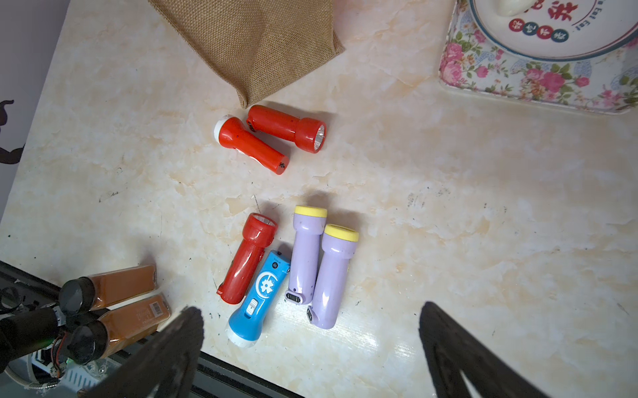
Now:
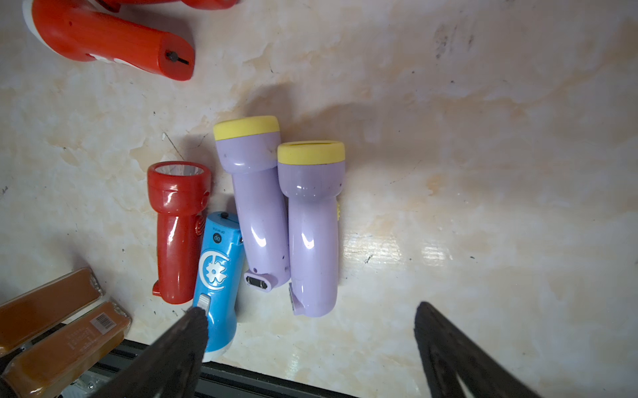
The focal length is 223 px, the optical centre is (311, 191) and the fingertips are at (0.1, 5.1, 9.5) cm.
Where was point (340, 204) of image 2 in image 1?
[349, 264]
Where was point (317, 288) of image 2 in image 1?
[329, 308]
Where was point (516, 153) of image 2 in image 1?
[440, 261]
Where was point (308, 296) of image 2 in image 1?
[323, 313]
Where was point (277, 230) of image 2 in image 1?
[313, 269]
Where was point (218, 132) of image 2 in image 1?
[299, 209]
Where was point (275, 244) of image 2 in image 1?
[310, 277]
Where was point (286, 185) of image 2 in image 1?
[326, 246]
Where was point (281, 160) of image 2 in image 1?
[327, 233]
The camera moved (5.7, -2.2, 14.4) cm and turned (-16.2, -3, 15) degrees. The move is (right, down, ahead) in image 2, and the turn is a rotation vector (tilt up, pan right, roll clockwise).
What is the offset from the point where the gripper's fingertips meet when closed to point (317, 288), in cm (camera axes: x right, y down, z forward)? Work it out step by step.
Match in image 1: (329, 308)
Lens distortion: small, but non-square pixels can throw off triangulation
Depth ≈ 16.0 cm
Right of the camera ≈ 0.5 cm
Down from the camera ≈ 6.5 cm
Offset = (right, down, depth) − fingertips = (0.5, 6.5, 16.0) − (0.1, 5.1, 9.5) = (0.4, 1.4, 6.5) cm
Between the fingers? no
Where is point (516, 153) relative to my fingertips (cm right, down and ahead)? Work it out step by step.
Match in image 1: (440, 261)
Lens distortion: small
Without the rotation = (440, 261) rotated by (16.2, 3, -15) degrees = (458, 161)
Shift in x = 458 − 516 = -58 px
Pixels from centre = 458 − 311 = 147 px
Depth = (focal length × move right − pixels from centre × move ahead) / shift = (223 × 5.7 − 147 × 14.4) / (-58) = (1271.1 − 2116.8) / (-58) = -845.7 / (-58) = 14.6 cm
Right of the camera = (x − centre x) × depth / focal length = (516 − 311) × 14.6 / 223 = 13.4 cm
Down from the camera = (y − centre y) × depth / focal length = (153 − 191) × 14.6 / 223 = -2.5 cm
Offset = (right, down, depth) − fingertips = (13.4, -2.5, 14.6) − (0.1, 5.1, 9.5) = (13.3, -7.6, 5.1) cm
Between the fingers? no
